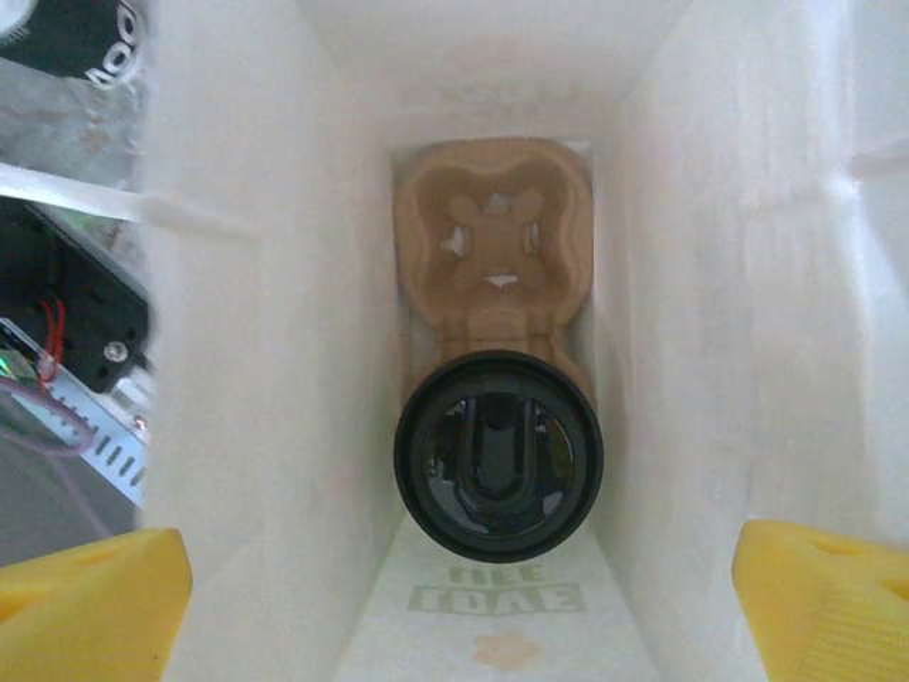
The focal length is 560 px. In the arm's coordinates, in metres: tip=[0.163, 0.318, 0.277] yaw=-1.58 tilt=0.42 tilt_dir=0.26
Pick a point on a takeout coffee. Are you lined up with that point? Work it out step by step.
Takeout coffee: pixel (496, 456)
Going straight down, the gripper lands at: (498, 417)
Gap right in the image ≈ -0.001 m
Gap up in the image ≈ -0.016 m
Image right, in the arm's axes = (cos(yaw), sin(yaw)) = (cos(-1.58), sin(-1.58)) = (-0.009, -1.000)
Image up, in the arm's axes = (-sin(yaw), cos(yaw)) = (1.000, -0.009)
Move = gap right × image right + gap up × image up = -0.001 × (-0.009, -1.000) + (-0.016) × (1.000, -0.009) = (-0.016, 0.001) m
New position = tip + move = (0.163, 0.318) + (-0.016, 0.001) = (0.147, 0.319) m
Distance to move = √((-0.016)² + 0.001²) = 0.016 m
Lined up (within 0.02 m)? 0.016 < 0.02, so yes
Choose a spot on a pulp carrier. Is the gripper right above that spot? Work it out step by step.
Pulp carrier: pixel (496, 243)
Going straight down, the gripper lands at: (498, 417)
Gap right in the image ≈ -0.005 m
Gap up in the image ≈ 0.084 m
Image right, in the arm's axes = (cos(yaw), sin(yaw)) = (cos(-1.58), sin(-1.58)) = (-0.009, -1.000)
Image up, in the arm's axes = (-sin(yaw), cos(yaw)) = (1.000, -0.009)
Move = gap right × image right + gap up × image up = -0.005 × (-0.009, -1.000) + 0.084 × (1.000, -0.009) = (0.084, 0.004) m
New position = tip + move = (0.163, 0.318) + (0.084, 0.004) = (0.247, 0.322) m
Distance to move = √(0.084² + 0.004²) = 0.084 m
Lined up (within 0.02 m)? 0.084 ≥ 0.02, so no
